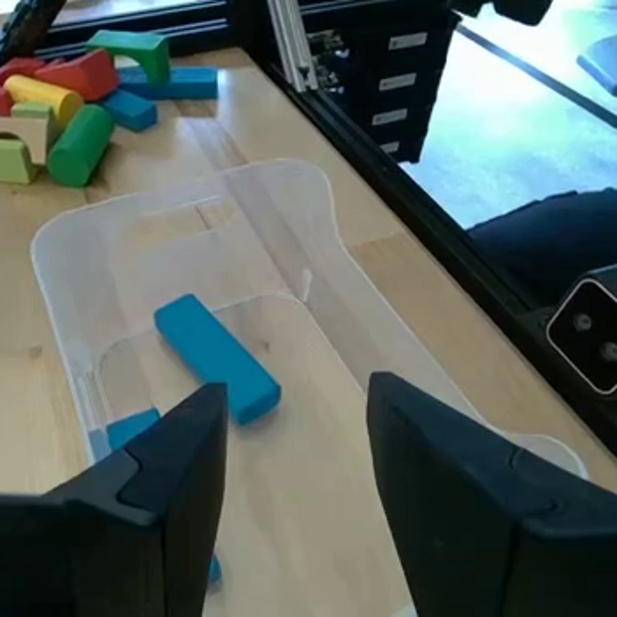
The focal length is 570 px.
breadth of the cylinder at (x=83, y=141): 3.0 centimetres
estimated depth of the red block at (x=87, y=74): 43.4 centimetres
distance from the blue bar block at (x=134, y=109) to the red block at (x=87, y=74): 4.4 centimetres
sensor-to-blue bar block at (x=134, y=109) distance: 44.2 centimetres
